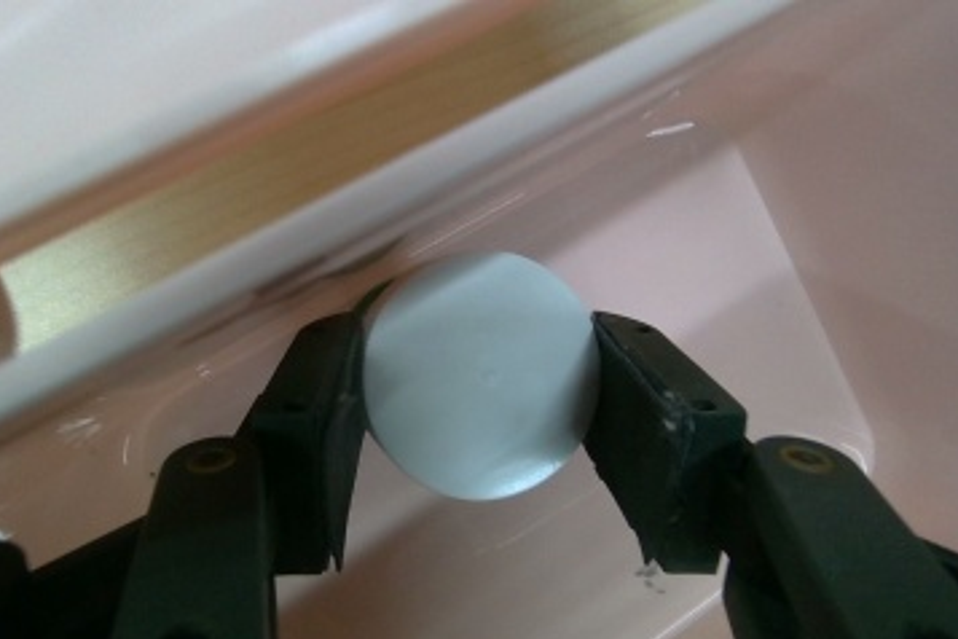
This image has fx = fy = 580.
the round white disc located at <481, 377> span across ... 0.038 m.
